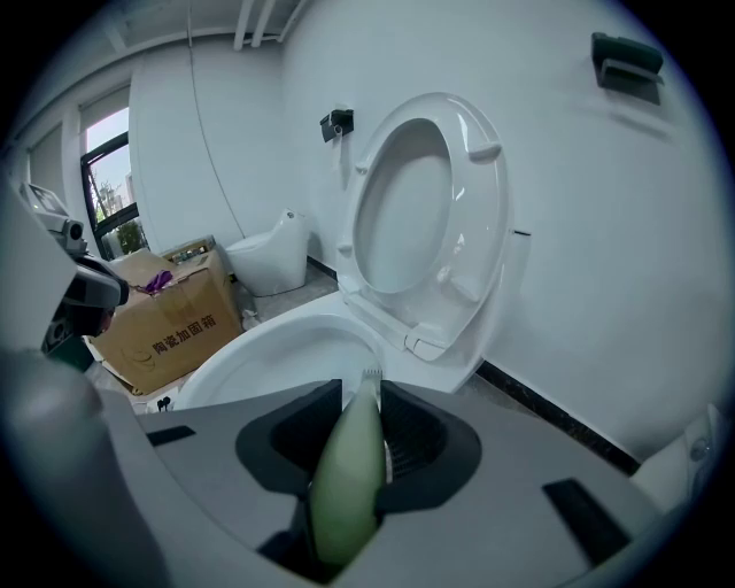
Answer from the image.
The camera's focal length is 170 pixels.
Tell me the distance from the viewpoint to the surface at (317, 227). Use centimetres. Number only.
142.9

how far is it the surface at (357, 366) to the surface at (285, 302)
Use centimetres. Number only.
98.1

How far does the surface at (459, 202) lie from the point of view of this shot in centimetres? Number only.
18.8

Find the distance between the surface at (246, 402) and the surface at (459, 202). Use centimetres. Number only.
27.4

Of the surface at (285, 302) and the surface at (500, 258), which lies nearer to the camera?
surface at (500, 258)

